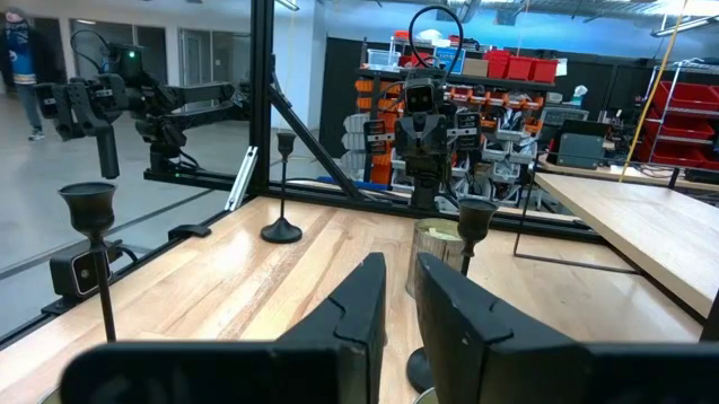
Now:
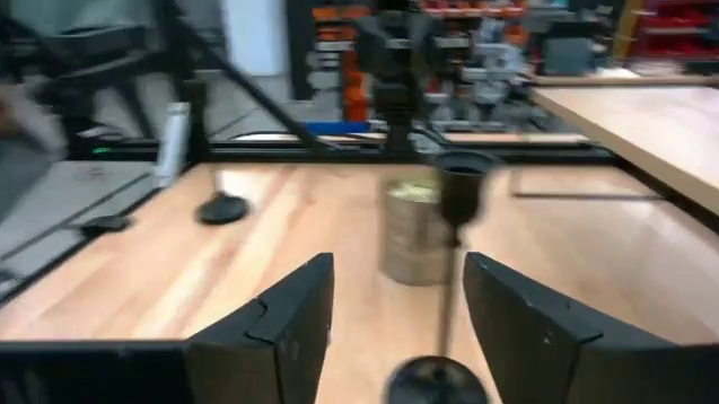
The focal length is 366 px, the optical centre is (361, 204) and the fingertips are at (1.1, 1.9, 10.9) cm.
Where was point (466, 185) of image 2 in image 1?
[479, 215]
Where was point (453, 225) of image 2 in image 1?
[469, 240]
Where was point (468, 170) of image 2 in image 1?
[480, 208]
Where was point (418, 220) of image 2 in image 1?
[438, 252]
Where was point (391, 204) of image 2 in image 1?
[419, 240]
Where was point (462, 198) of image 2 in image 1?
[476, 225]
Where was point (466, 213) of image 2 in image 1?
[478, 234]
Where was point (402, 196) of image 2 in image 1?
[428, 234]
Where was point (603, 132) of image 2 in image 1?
[585, 213]
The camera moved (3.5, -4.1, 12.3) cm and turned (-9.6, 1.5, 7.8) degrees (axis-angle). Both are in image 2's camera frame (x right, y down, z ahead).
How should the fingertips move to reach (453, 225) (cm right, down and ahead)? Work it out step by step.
Match in image 1: (469, 240)
Lens distortion: small
With the camera's turn undone = (469, 240) rotated by (9.6, -1.5, -7.8) degrees = (458, 164)
Parallax in y = 164 - 225 = -61 px
Pixels from centre = 164 - 204 = -40 px
Depth = (focal length * move down - pixels from centre * move ahead) / parallax = (366 * (-4.1) - (-40) * 12.3) / (-61) = (-1500.6 - (-492)) / (-61) = -1008.6 / (-61) = 16.5 cm
Right of the camera = (x - centre x) * depth / focal length = (453 - 361) * 16.5 / 366 = 4.1 cm
Down from the camera = (y - centre y) * depth / focal length = (225 - 204) * 16.5 / 366 = 0.9 cm
Offset = (right, down, depth) - fingertips = (4.1, 0.9, 16.5) - (1.1, 1.9, 10.9) = (3.0, -1.0, 5.6) cm
Would the fingertips close on that exact spot? no
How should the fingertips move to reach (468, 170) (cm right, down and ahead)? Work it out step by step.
Match in image 1: (480, 208)
Lens distortion: small
With the camera's turn undone = (480, 208) rotated by (9.6, -1.5, -7.8) degrees = (467, 131)
Parallax in y = 131 - 170 = -39 px
Pixels from centre = 131 - 204 = -73 px
Depth = (focal length * move down - pixels from centre * move ahead) / parallax = (366 * (-4.1) - (-73) * 12.3) / (-39) = (-1500.6 - (-897.9)) / (-39) = -602.7 / (-39) = 15.5 cm
Right of the camera = (x - centre x) * depth / focal length = (468 - 361) * 15.5 / 366 = 4.5 cm
Down from the camera = (y - centre y) * depth / focal length = (170 - 204) * 15.5 / 366 = -1.4 cm
Offset = (right, down, depth) - fingertips = (4.5, -1.4, 15.5) - (1.1, 1.9, 10.9) = (3.4, -3.3, 4.6) cm
Would the fingertips close on that exact spot? no
